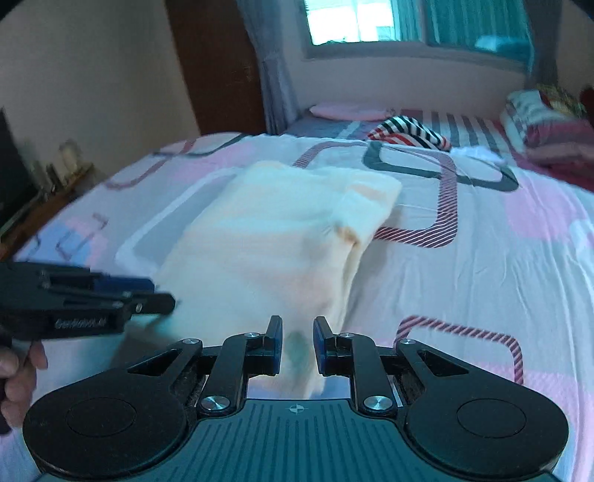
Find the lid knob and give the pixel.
not in the image
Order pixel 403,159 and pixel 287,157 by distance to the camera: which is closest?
pixel 403,159
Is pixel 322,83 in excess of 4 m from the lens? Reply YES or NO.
NO
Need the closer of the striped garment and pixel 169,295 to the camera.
pixel 169,295
